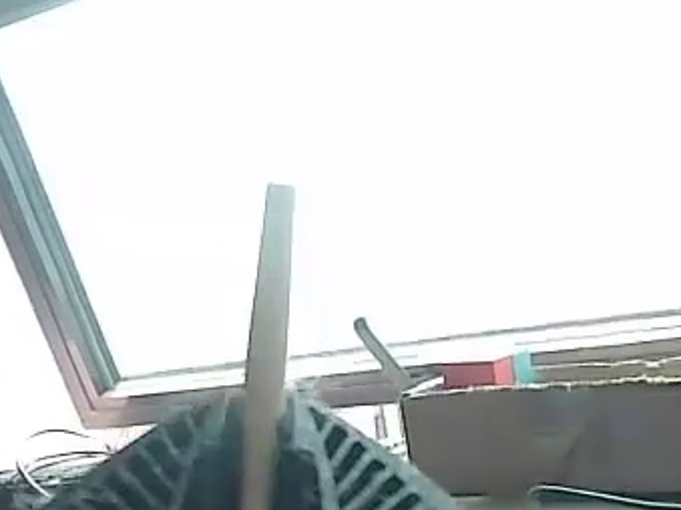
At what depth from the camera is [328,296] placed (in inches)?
35.71

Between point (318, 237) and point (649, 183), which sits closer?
point (649, 183)

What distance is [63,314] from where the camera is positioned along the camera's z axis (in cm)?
97.4

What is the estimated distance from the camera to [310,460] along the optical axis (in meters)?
0.11

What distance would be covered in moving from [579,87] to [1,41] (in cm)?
58.5

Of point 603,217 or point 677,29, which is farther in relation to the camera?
point 603,217

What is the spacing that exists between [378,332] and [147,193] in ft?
0.91

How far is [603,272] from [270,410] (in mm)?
728

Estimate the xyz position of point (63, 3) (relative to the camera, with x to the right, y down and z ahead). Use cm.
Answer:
(-27.3, -24.8, 88.2)

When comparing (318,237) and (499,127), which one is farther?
(318,237)

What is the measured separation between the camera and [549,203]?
0.81 metres

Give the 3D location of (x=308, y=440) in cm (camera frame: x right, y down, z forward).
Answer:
(-0.4, 2.4, 11.8)

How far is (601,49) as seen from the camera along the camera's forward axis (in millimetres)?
754

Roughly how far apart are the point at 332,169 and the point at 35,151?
332 mm

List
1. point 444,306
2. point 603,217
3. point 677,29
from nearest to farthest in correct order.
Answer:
point 677,29 → point 603,217 → point 444,306

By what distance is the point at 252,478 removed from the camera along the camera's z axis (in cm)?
12.3

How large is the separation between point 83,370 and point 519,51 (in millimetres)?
570

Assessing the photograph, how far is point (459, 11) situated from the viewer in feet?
2.56

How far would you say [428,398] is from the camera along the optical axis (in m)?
0.46

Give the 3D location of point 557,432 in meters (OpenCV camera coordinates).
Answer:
(0.101, 0.083, 0.429)

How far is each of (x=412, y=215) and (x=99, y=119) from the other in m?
0.34

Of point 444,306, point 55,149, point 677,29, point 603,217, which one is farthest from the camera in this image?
point 55,149

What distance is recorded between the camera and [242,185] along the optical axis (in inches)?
35.31
